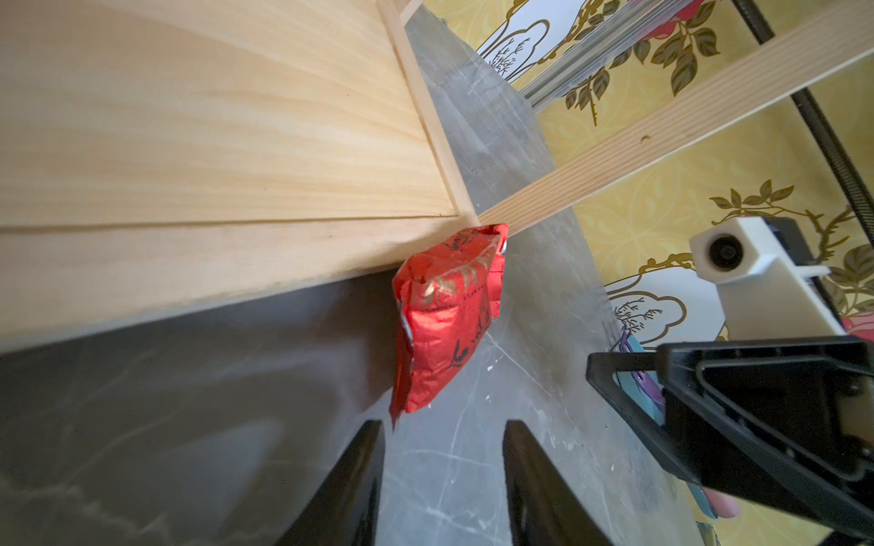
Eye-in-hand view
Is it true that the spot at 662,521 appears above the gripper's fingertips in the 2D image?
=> No.
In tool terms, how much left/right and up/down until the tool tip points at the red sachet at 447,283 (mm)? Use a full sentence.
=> Aiming the tool tip at the red sachet at 447,283 without moving forward requires 3 mm right and 35 mm up.
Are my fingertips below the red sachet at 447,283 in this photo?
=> Yes.
